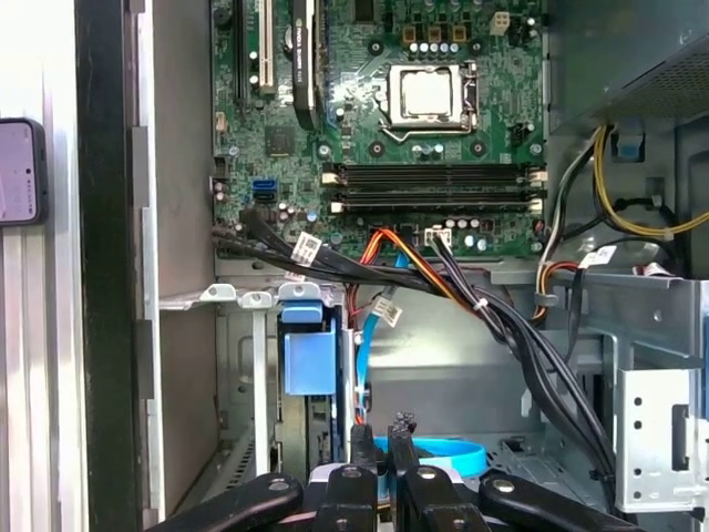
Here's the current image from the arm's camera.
Prompt: Measure how far the spot at pixel x=497, y=93 and the spot at pixel x=618, y=488 are from each other. (Unit: centimeters)
Response: They're about 26.4 cm apart.

Prompt: Tell me the distance from the camera to the spot at pixel x=640, y=361. (Unit: centimeters)
Response: 22.3 cm, roughly.

Prompt: Out of the spot at pixel x=52, y=325 and the spot at pixel x=310, y=408, which is closer in?
Response: The nearer one is the spot at pixel x=310, y=408.

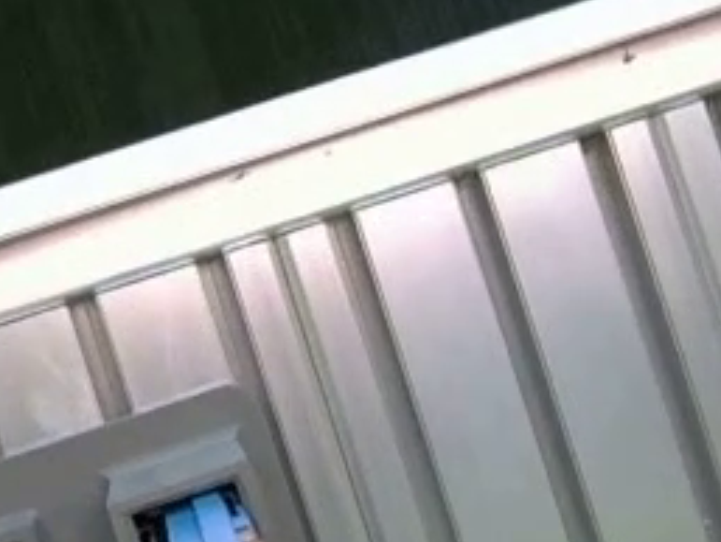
Prompt: Measure how far the spot at pixel x=582, y=96 and the spot at pixel x=273, y=532 are from each other. (Unit: centimeters)
Response: They're about 15.7 cm apart.

Prompt: Tell me the distance from the camera to the spot at pixel x=273, y=532. (Unit: centimeters)
Response: 32.1 cm, roughly.

Prompt: Out of the spot at pixel x=506, y=352 and the spot at pixel x=354, y=21, which is closer in?
Response: The nearer one is the spot at pixel x=506, y=352.

